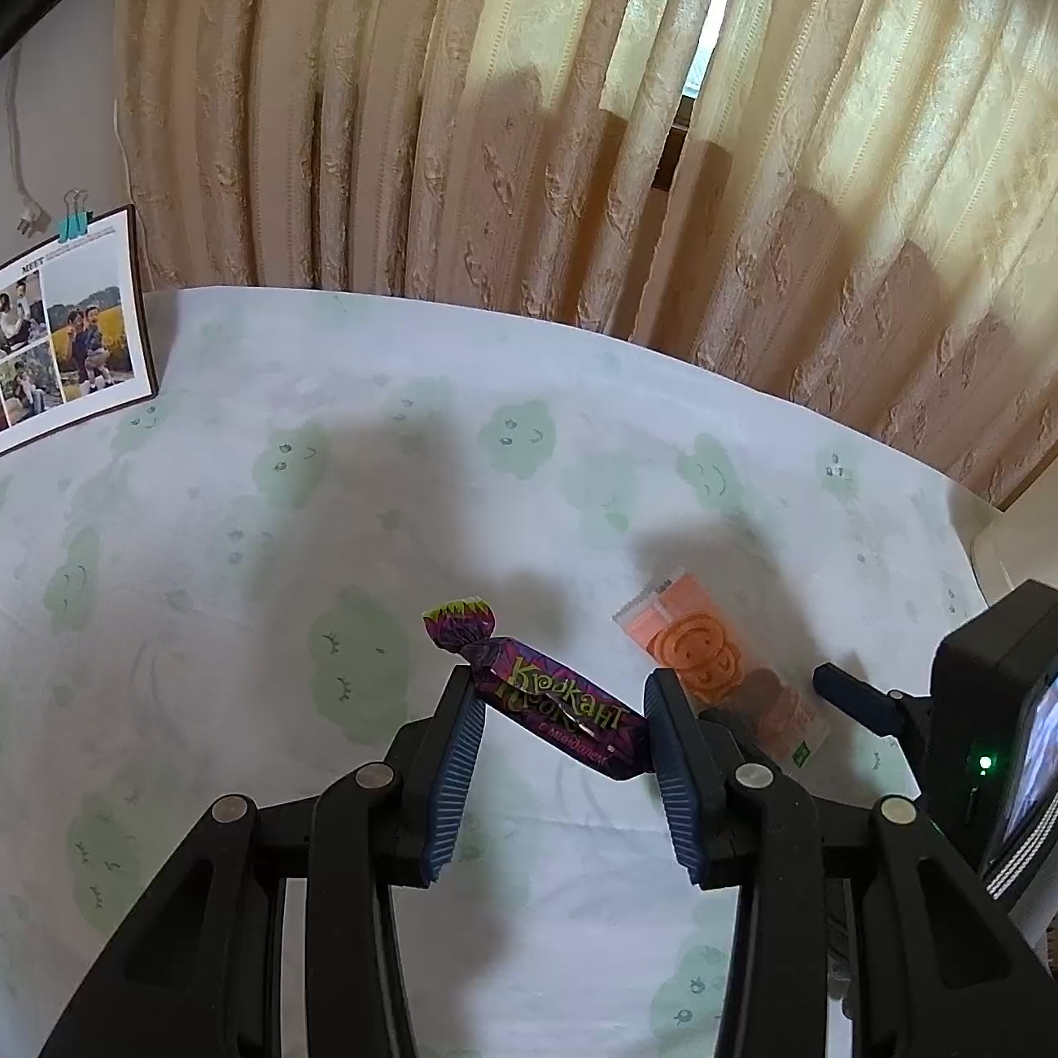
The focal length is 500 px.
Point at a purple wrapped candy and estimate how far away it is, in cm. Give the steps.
Location: (561, 705)
Opposite edges: (517, 722), (559, 663)
Span in pixels = √((559 - 517)² + (722 - 663)²) = 72 px
Real span ≈ 1.7 cm
Depth = focal length · real span / span in pixels = 500 · 1.7 / 72 = 11.8 cm
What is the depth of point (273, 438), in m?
0.255
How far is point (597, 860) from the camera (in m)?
0.172
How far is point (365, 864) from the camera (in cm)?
5.5
